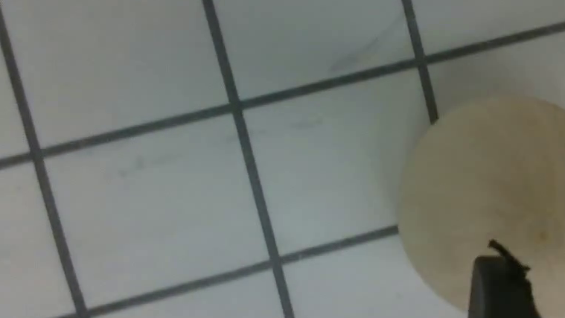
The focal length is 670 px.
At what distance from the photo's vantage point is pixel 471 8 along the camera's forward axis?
0.166m

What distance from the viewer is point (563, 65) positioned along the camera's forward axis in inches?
6.58

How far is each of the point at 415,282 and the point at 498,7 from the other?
0.241ft

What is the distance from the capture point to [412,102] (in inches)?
6.59

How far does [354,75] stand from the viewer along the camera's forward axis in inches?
6.55

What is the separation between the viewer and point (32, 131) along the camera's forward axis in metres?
0.166

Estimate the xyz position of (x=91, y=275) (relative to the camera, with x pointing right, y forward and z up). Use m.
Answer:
(-0.046, 0.169, -0.028)

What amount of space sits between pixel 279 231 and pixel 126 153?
0.042 meters

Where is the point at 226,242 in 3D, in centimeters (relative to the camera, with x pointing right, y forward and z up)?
(-1.4, 16.9, -2.1)

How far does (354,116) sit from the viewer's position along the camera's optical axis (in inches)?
6.59

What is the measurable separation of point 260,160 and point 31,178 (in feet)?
0.177

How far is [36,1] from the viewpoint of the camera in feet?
0.536

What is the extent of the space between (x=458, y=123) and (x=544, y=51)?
0.029 m

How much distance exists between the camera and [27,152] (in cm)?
16.6

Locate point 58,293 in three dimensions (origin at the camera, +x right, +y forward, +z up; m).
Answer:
(-0.053, 0.170, -0.032)

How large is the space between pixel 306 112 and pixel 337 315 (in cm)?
5.2

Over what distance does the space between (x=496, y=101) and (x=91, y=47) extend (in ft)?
0.326

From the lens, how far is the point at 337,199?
6.66 inches
